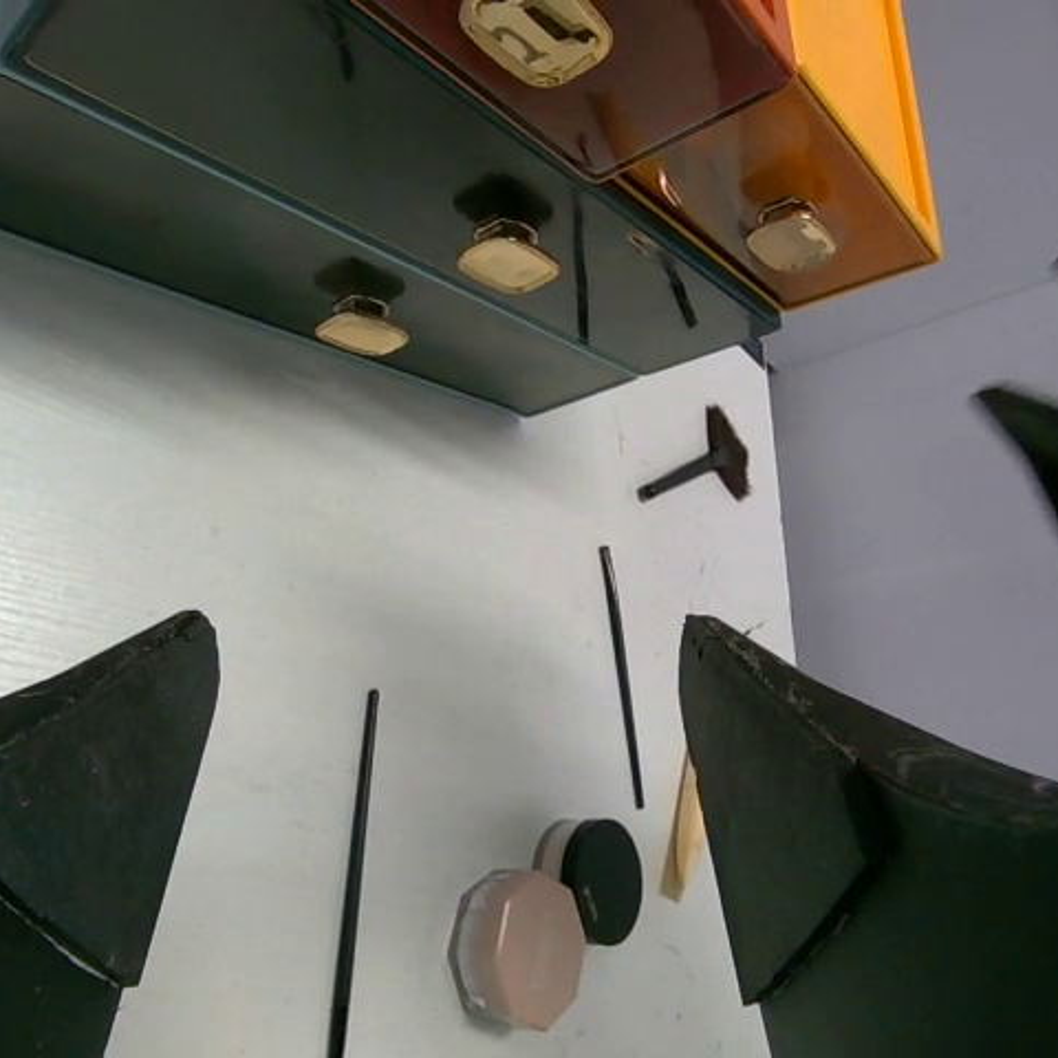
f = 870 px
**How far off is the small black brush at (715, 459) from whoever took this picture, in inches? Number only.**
27.8

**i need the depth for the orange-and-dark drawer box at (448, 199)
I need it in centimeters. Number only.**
29.5

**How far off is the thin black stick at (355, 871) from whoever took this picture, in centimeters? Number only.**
35.5

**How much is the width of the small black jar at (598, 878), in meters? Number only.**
0.066

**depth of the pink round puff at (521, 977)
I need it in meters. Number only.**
0.377

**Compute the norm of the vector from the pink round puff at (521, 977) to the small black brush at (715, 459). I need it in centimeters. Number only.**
45.4

